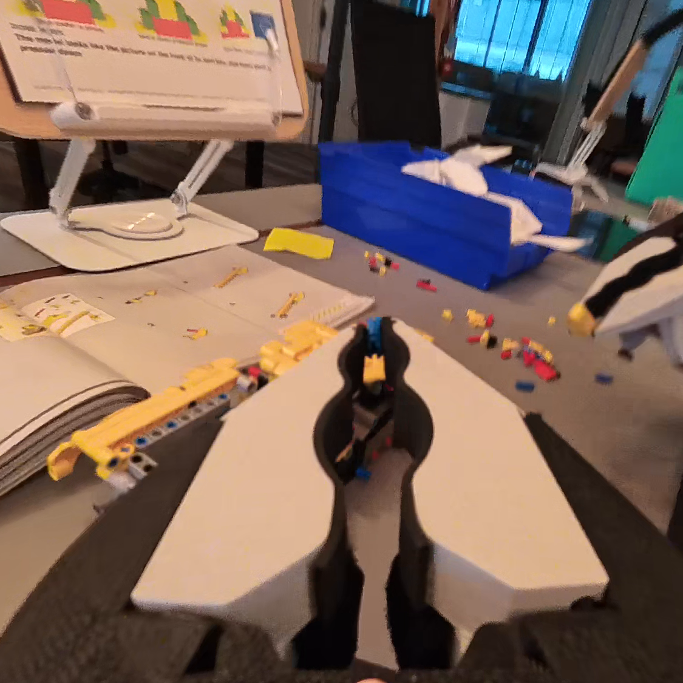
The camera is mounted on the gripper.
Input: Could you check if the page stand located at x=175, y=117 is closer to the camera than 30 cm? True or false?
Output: False
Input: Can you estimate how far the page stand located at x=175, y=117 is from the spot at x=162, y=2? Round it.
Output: 10 cm
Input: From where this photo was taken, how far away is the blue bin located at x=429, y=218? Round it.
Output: 58 cm
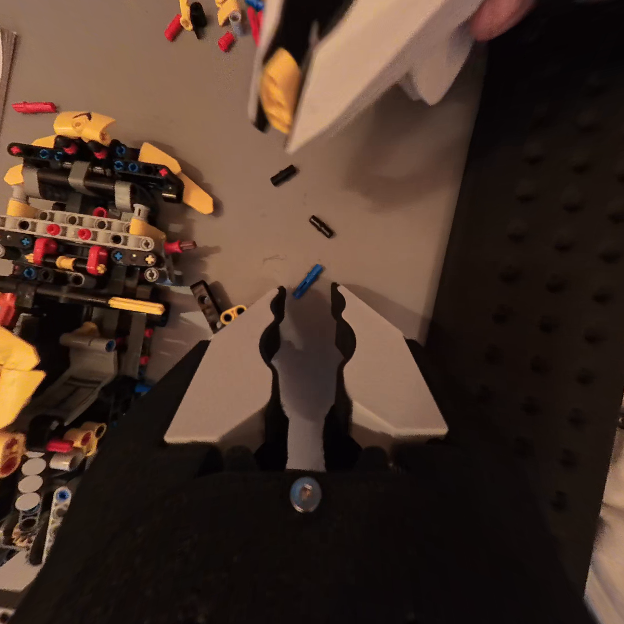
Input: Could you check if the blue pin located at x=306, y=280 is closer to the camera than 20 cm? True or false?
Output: True
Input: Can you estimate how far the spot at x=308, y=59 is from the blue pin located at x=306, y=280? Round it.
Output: 9 cm
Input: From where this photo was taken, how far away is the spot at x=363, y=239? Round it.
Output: 16 cm
